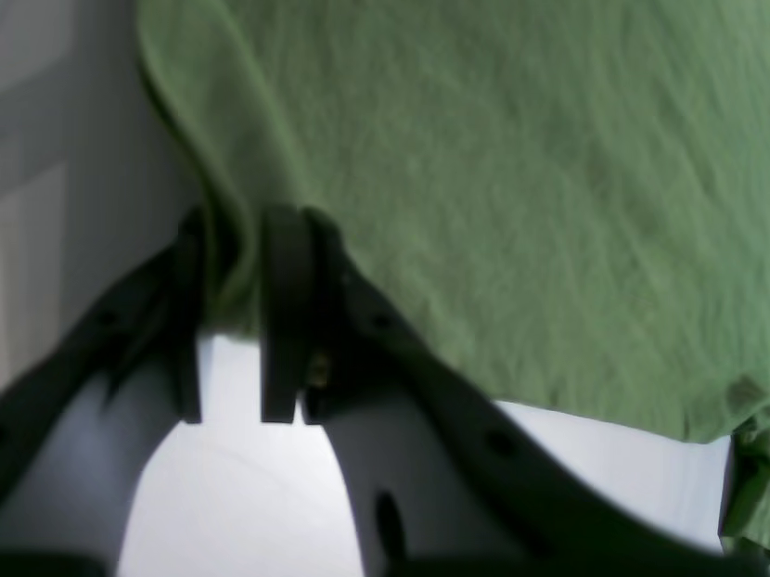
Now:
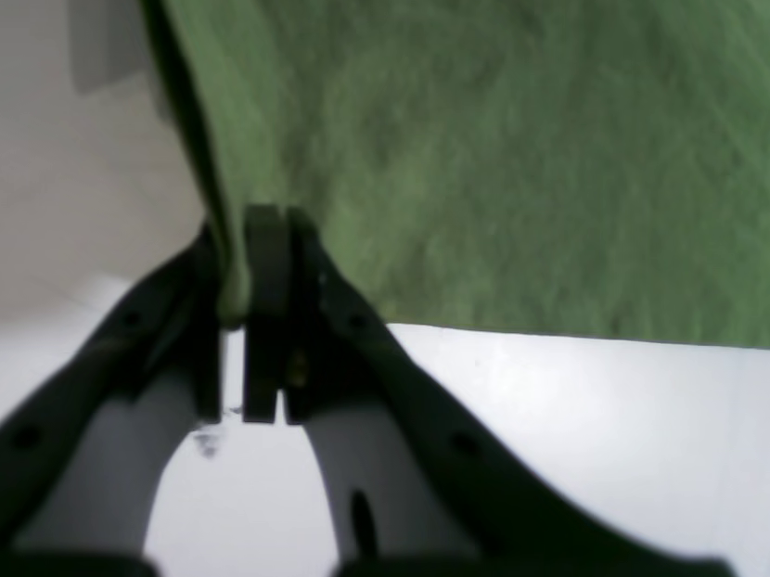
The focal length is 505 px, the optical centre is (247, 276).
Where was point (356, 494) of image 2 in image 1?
on the gripper
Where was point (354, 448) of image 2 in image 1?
on the gripper
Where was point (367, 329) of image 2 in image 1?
on the gripper
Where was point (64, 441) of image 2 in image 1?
on the gripper
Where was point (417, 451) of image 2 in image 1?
on the gripper
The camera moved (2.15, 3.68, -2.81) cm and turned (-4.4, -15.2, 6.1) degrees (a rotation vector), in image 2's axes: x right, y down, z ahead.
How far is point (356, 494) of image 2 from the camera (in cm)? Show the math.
Match in image 1: it moves with the camera, so can't triangulate
Depth by eye ≈ 8.2 cm
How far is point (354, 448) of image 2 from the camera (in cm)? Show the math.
Match in image 1: it moves with the camera, so can't triangulate
Depth by eye ≈ 8.1 cm
